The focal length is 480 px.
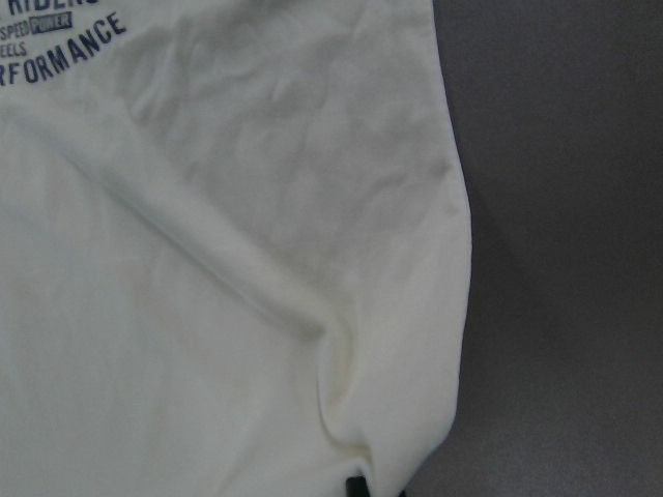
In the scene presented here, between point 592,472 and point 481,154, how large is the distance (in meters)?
0.137

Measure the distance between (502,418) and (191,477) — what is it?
0.139 metres

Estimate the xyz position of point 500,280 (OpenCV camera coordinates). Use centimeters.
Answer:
(6.7, 1.3, 19.2)

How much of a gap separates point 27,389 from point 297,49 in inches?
7.76

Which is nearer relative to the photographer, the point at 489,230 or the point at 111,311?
the point at 489,230

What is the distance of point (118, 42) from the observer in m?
0.202

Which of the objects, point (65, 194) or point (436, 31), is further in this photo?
point (65, 194)

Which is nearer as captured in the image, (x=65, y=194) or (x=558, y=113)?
(x=558, y=113)

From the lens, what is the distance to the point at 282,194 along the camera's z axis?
19.9cm

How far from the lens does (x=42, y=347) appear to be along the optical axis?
220 mm

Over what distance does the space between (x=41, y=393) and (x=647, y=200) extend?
0.895 feet

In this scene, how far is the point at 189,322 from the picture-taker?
0.209m

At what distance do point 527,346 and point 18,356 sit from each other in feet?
0.745

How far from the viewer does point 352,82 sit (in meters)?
0.191

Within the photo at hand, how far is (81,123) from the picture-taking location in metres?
0.207

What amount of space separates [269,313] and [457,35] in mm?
134

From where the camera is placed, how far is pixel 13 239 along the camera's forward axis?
216 mm

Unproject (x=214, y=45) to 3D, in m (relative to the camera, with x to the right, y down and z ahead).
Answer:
(-0.048, -0.083, 0.197)

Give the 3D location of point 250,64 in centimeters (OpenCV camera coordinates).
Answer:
(-3.4, -7.5, 19.6)

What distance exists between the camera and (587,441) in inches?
7.63

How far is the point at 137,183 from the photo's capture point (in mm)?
206
